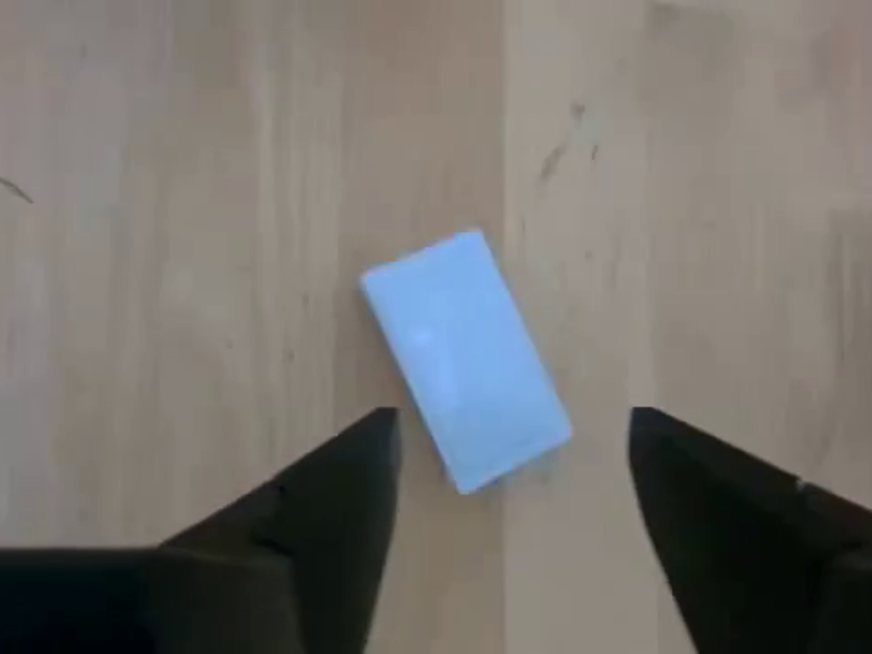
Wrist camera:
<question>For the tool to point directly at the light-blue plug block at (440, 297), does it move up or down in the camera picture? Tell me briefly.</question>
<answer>Up, in its own frame.</answer>
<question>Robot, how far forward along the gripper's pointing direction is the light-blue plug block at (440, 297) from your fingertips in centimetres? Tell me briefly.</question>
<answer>Around 5 centimetres to go.</answer>
